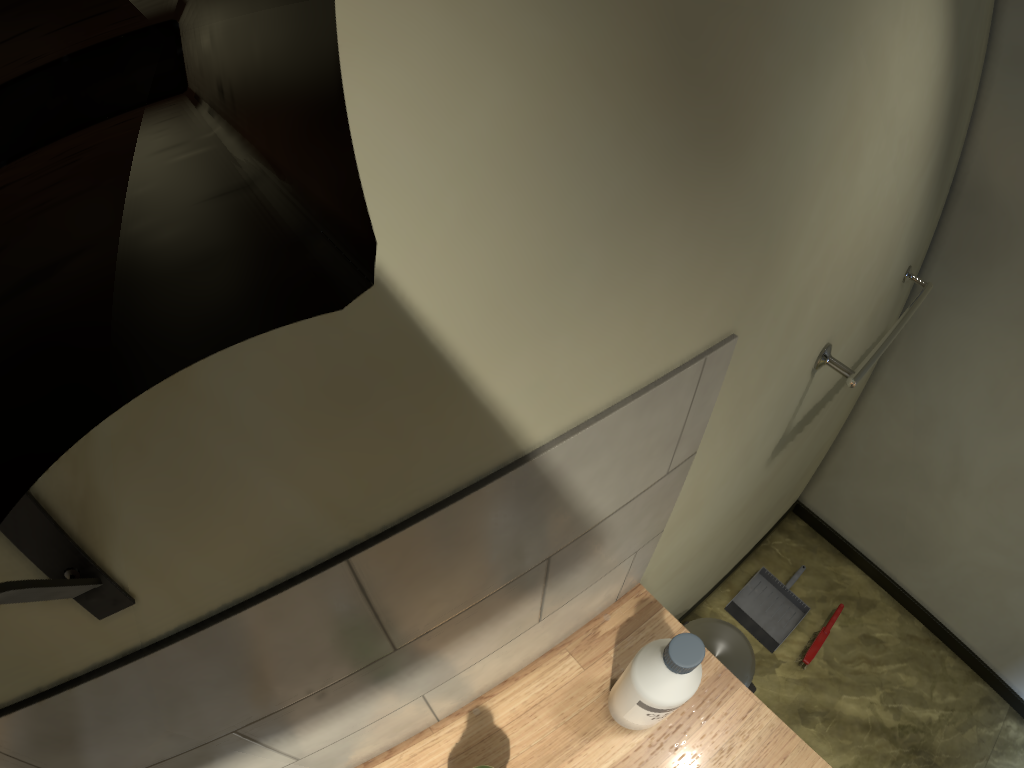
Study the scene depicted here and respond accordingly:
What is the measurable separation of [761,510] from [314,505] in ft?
4.113

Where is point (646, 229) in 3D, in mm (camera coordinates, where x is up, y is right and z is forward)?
(83, 72, 261)

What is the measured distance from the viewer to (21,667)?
5.80 inches

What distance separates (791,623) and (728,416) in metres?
1.442

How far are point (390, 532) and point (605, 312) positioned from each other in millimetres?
170

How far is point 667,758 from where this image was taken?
507 mm

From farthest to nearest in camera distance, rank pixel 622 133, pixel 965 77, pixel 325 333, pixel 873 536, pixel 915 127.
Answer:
pixel 873 536 → pixel 965 77 → pixel 915 127 → pixel 622 133 → pixel 325 333

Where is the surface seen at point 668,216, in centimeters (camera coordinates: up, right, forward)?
(9.3, 8.7, 26.6)

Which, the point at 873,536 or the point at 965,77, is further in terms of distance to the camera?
the point at 873,536

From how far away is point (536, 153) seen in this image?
0.627 feet

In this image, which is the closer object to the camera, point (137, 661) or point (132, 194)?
point (132, 194)

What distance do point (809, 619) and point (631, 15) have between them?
1.929 metres

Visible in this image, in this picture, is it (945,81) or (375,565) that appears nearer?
(375,565)

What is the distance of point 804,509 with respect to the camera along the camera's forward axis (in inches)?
70.03

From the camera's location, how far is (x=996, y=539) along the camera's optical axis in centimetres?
108.1

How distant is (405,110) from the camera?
5.88 inches

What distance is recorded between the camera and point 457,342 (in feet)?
0.737

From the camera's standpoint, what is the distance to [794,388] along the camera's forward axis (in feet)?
2.240

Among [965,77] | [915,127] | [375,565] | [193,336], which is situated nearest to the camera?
[193,336]

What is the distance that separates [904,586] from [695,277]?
1974 mm

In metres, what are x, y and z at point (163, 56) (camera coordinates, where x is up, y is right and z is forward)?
(0.087, -0.093, 0.094)

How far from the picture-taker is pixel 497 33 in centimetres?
15.0

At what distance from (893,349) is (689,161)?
4.892 feet
